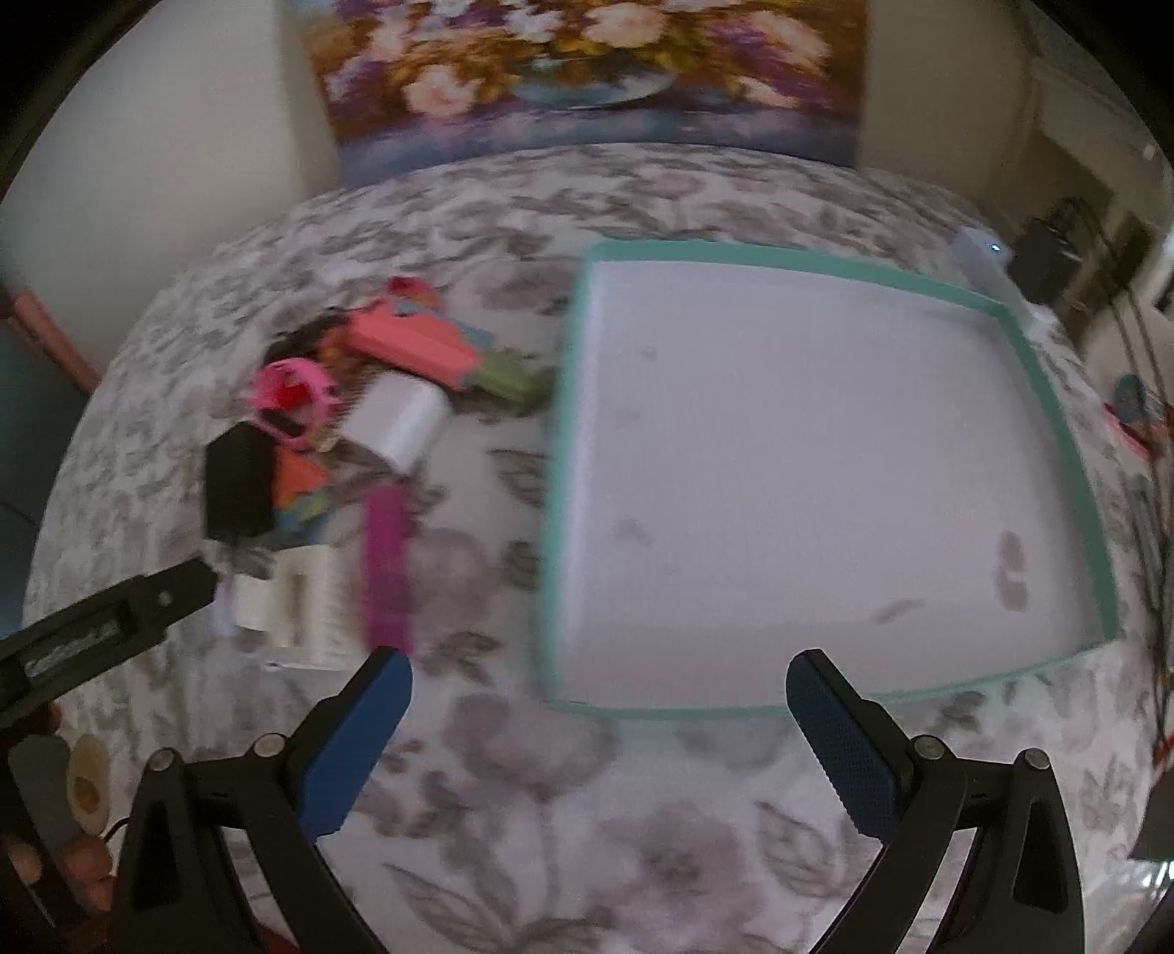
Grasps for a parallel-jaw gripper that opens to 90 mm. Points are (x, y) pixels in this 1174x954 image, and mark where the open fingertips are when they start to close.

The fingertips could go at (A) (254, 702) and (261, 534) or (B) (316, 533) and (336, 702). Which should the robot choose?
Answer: B

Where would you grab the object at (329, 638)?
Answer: [[290, 690], [311, 536]]

